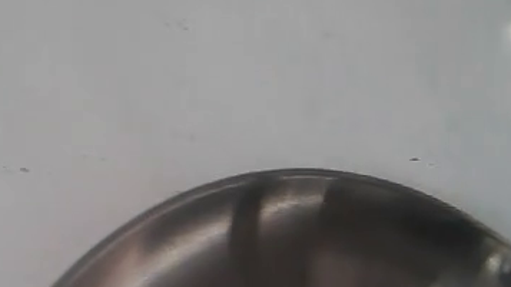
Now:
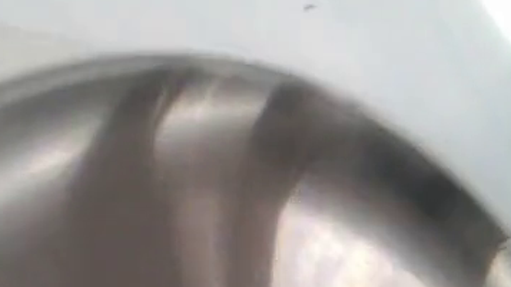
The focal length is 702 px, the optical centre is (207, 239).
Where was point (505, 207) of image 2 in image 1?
out of view
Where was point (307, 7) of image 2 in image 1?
[417, 156]
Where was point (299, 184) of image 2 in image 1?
[412, 285]
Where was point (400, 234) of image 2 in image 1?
out of view
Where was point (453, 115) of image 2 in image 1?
out of view
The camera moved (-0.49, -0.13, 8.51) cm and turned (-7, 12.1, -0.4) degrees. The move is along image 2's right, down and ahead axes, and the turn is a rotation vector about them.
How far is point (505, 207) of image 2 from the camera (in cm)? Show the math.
Same point in image 1: out of view, so can't triangulate
Depth ≈ 23.8 cm
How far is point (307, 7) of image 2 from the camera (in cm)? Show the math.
Same point in image 1: (417, 156)
Lens distortion: small
Corrected for the turn = (417, 156) rotated by (7, -12.1, 0.4) degrees = (266, 73)
Parallax in y = 73 - 7 = 66 px
Pixels from centre = 73 - 239 = -166 px
Depth = (focal length * move down - pixels from centre * move ahead) / parallax = (702 * (-0.13) - (-166) * 8.51) / 66 = (-91.26 - (-1412.66)) / 66 = 1321.4 / 66 = 20.0 cm
